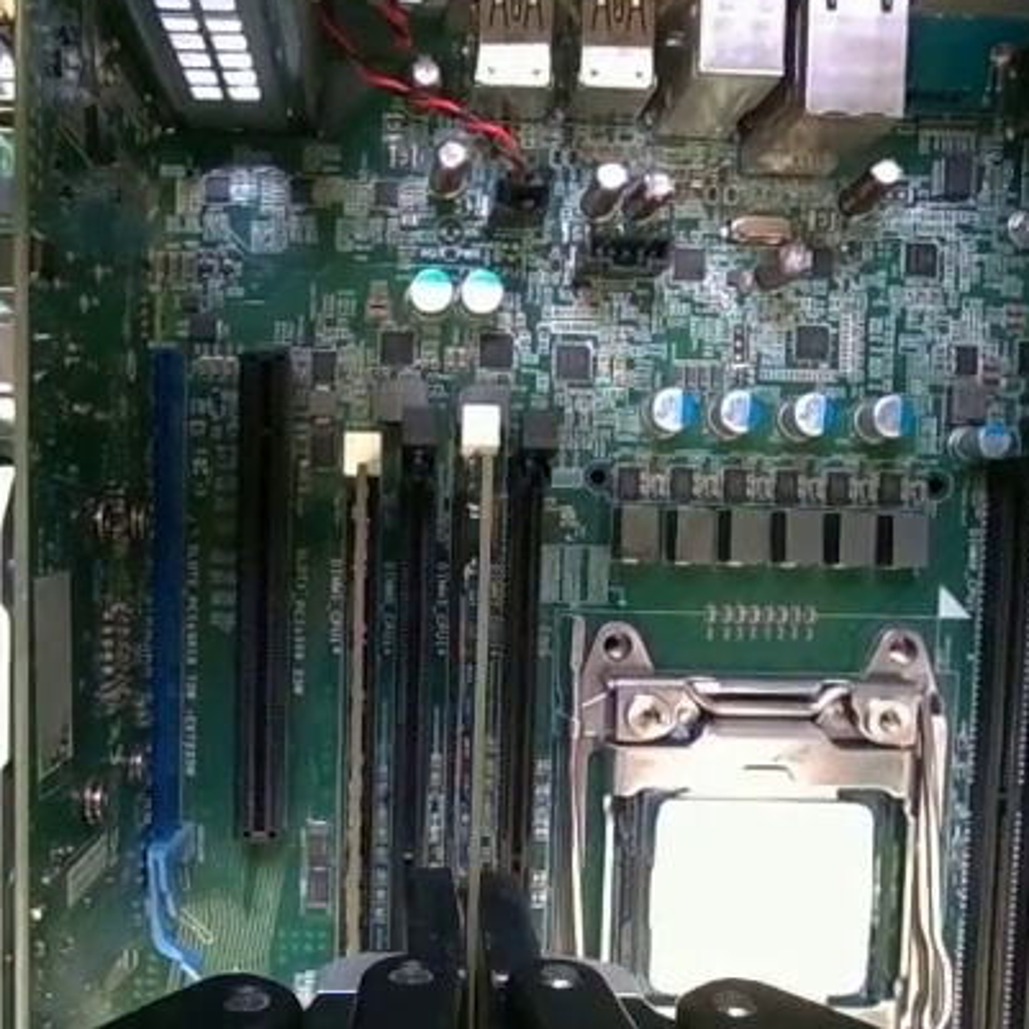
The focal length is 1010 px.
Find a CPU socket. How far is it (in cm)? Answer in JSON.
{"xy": [763, 837], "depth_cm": 19.1}
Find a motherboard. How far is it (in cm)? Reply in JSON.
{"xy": [334, 247], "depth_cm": 19.0}
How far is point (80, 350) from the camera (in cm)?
13.9
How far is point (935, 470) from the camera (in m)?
0.19
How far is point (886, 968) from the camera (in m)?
0.20
